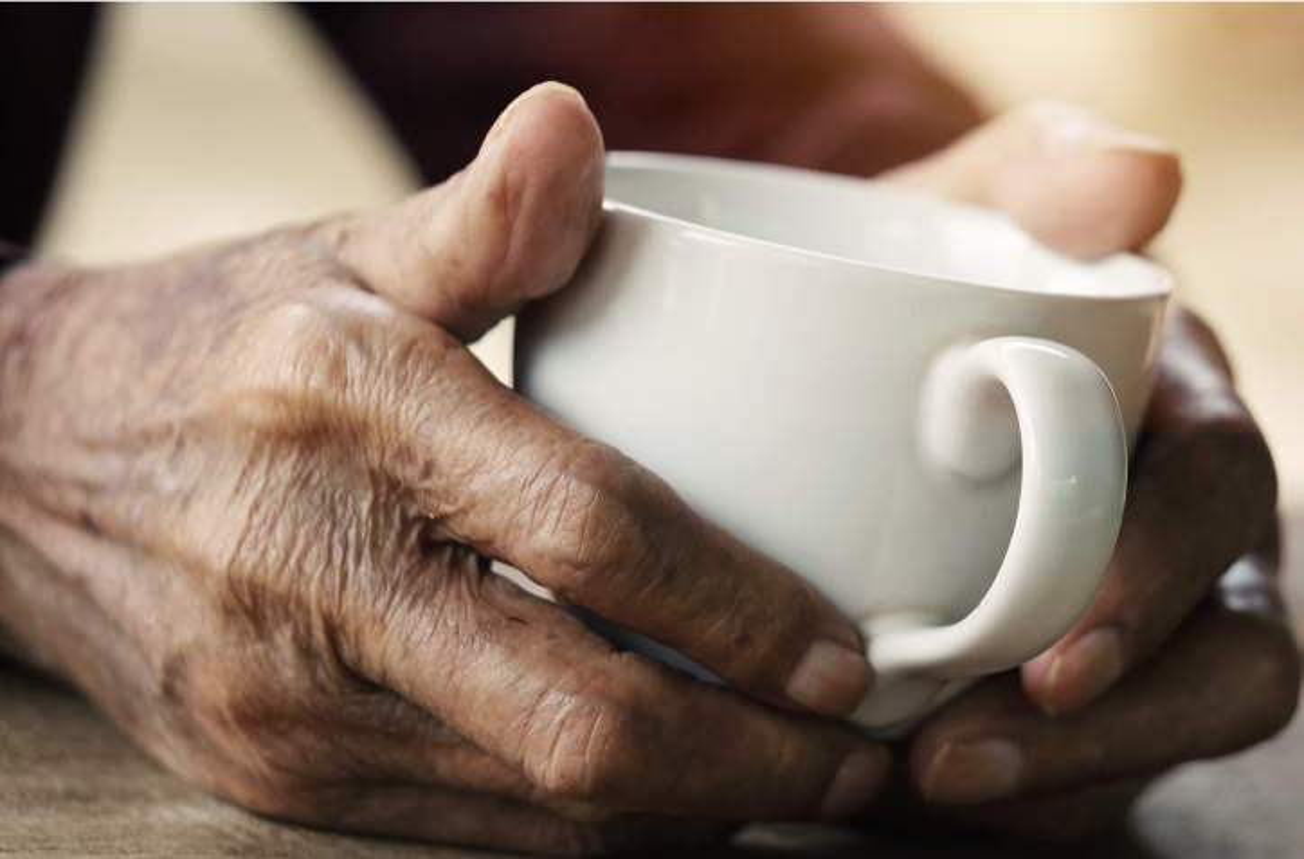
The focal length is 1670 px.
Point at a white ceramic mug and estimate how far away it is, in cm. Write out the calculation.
Pixel: (861, 397)
Opposite edges: (591, 251), (1115, 537)
Size in pixels = √((1115 - 591)² + (537 - 251)²) = 597 px
Physical size ≈ 8.8 cm
Distance from the camera = focal length × physical size / size in pixels = 1670 × 8.8 / 597 = 24.6 cm
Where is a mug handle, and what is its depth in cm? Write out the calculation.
Pixel: (1047, 499)
Opposite edges: (982, 672), (1054, 344)
Size in pixels = √((1054 - 982)² + (672 - 344)²) = 336 px
Physical size ≈ 4.7 cm
Distance from the camera = focal length × physical size / size in pixels = 1670 × 4.7 / 336 = 23.4 cm
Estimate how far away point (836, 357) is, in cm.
23.9
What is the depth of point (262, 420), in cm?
26.6
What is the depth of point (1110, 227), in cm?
31.1
